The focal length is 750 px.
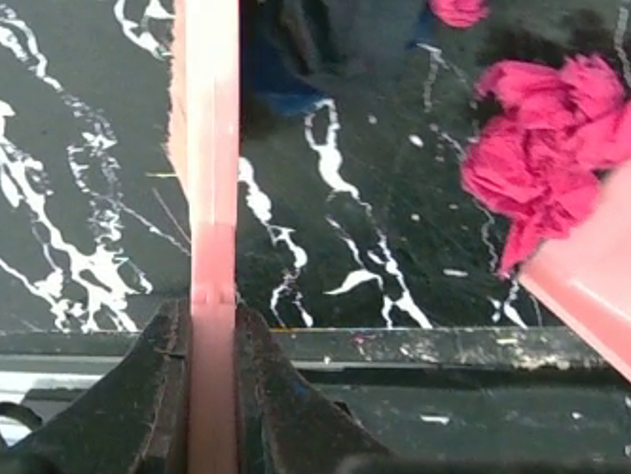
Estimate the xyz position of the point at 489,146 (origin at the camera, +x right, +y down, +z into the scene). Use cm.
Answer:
(4.7, -2.4, 20.9)

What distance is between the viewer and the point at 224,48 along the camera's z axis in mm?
131

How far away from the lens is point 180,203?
11.23 inches

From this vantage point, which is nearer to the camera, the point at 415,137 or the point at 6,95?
the point at 415,137

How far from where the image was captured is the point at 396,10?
18.5 centimetres

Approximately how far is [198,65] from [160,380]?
0.058 metres

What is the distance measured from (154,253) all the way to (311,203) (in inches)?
3.11

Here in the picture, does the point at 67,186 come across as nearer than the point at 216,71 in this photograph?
No

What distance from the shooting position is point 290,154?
257 mm

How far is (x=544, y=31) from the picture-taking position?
0.209 meters

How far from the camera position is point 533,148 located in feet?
0.680

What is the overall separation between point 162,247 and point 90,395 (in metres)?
0.213

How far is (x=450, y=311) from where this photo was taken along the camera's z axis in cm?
28.1

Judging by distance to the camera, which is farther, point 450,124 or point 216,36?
point 450,124

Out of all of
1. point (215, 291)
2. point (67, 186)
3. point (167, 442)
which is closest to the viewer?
point (167, 442)

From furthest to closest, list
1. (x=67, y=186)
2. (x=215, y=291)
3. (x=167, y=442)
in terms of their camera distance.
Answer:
1. (x=67, y=186)
2. (x=215, y=291)
3. (x=167, y=442)

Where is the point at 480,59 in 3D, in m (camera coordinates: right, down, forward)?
(0.047, -0.051, 0.219)

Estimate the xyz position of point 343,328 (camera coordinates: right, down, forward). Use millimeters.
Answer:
(11, 37, 304)

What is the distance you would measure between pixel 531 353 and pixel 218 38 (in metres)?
0.202

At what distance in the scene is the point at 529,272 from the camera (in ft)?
0.819

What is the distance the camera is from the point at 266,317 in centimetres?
31.1

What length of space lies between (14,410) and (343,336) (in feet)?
0.716

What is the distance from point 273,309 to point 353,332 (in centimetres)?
3.3
